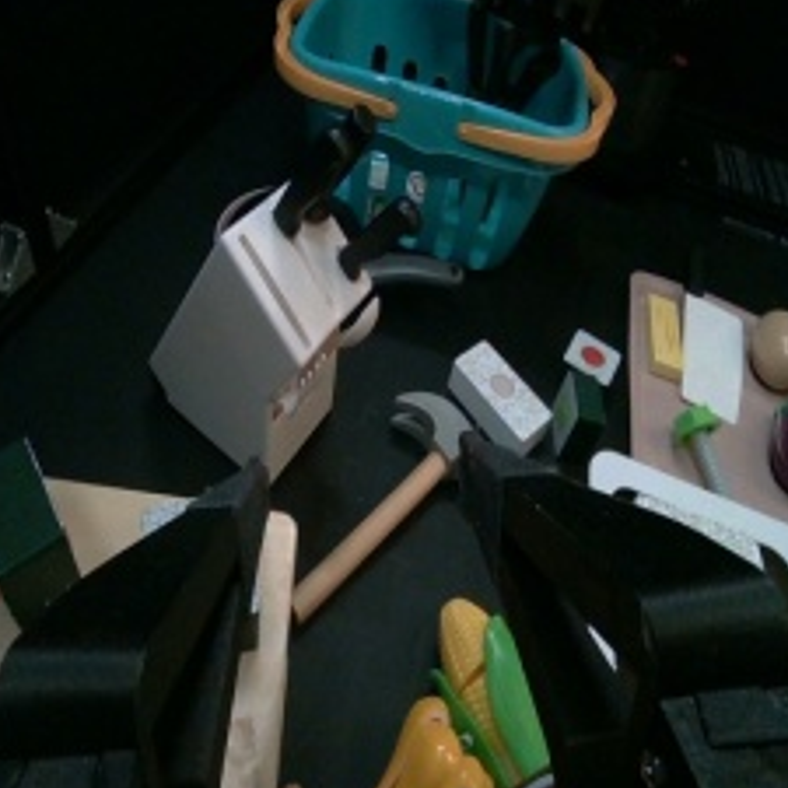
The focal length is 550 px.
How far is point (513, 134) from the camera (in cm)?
42.2
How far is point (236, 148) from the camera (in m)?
0.62
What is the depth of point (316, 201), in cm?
29.1
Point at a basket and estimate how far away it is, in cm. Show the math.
Pixel: (478, 173)
Edges: (275, 49), (553, 174)
Size in pixels = √((553 - 275)² + (174 - 49)²) = 305 px
Real size ≈ 24.2 cm
Distance = focal length · real size / size in pixels = 550 · 24.2 / 305 = 43.6 cm
